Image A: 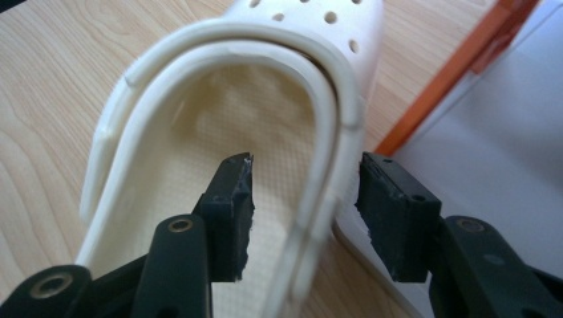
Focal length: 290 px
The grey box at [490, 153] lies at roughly 16.3 cm from the camera.
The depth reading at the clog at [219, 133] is 16.2 cm.
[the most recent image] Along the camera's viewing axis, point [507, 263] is 5.6 cm out.
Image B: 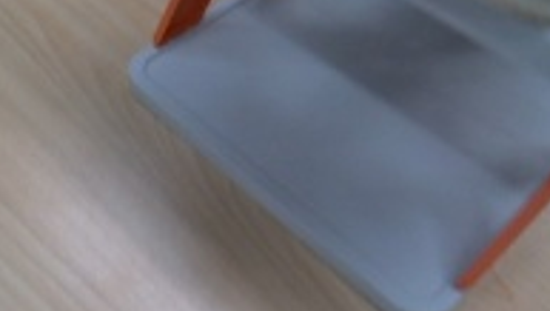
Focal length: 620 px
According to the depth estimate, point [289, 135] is 37.9 cm from the camera.
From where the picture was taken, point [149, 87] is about 39.1 cm away.
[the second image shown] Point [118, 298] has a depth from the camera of 30.9 cm.
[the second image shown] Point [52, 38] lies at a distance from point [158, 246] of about 17.9 cm.
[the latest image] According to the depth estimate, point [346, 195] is 35.7 cm from the camera.
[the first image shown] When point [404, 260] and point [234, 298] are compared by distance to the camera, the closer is point [404, 260].
